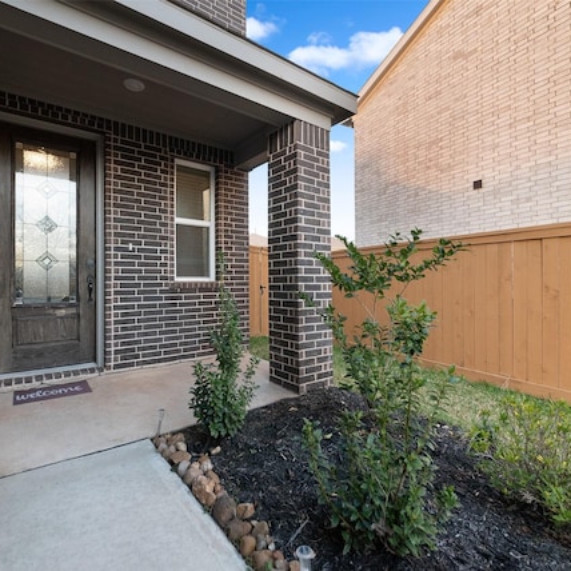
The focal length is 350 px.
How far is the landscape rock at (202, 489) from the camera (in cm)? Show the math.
Opposite edges: (193, 481), (215, 500)
True size ≈ 14.0 cm
Size in pixels = √((215 - 193)² + (500 - 481)²) = 29 px
Distance = focal length × true size / size in pixels = 350 × 14.0 / 29 = 169.0 cm
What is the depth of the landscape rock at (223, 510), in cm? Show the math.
Opposite edges: (213, 518), (233, 498)
True size ≈ 12.8 cm
Size in pixels = √((233 - 213)² + (518 - 498)²) = 28 px
Distance = focal length × true size / size in pixels = 350 × 12.8 / 28 = 160.0 cm
